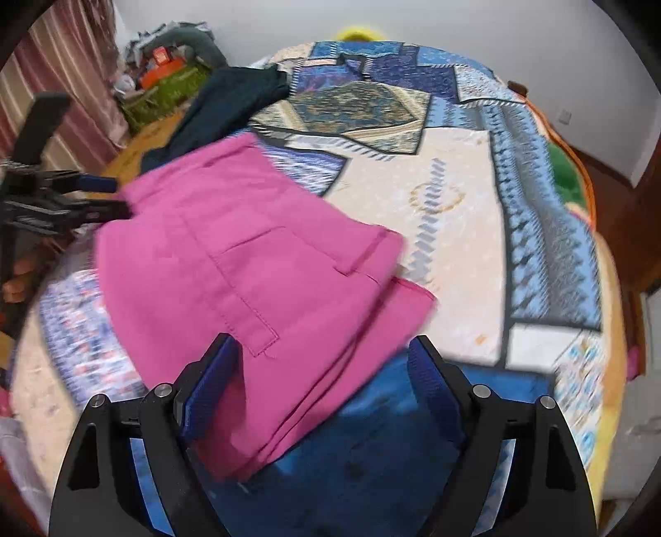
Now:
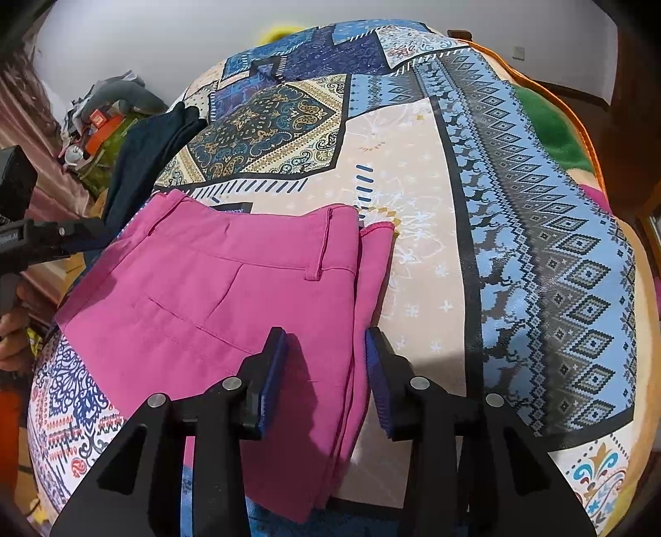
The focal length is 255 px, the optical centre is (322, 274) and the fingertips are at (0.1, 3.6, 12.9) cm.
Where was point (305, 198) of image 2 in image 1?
[393, 166]
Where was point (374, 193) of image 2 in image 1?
[445, 178]
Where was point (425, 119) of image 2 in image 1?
[483, 144]
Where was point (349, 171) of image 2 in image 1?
[427, 160]
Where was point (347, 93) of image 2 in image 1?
[429, 109]
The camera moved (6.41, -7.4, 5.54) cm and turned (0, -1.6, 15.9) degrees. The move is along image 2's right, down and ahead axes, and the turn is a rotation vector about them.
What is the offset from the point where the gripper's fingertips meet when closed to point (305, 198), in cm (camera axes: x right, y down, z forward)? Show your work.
In image 1: (393, 166)
Lens distortion: too large to triangulate
Depth by eye: about 20.0 cm
Right of the camera: about -1.4 cm
Down from the camera: about -6.1 cm
From the fingertips = (right, down, depth) - fingertips = (-1.4, -6.1, 20.0) - (0.1, 3.6, 12.9) = (-1.5, -9.7, 7.1) cm
Would closing now pinch that exact spot? no
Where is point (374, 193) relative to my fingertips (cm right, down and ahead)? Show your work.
In image 1: (445, 178)
Lens distortion: too large to triangulate
Depth by eye: about 16.9 cm
Right of the camera: about 3.6 cm
Down from the camera: about -5.6 cm
From the fingertips = (right, down, depth) - fingertips = (3.6, -5.6, 16.9) - (0.1, 3.6, 12.9) = (3.5, -9.2, 4.0) cm
Would closing now pinch that exact spot? no
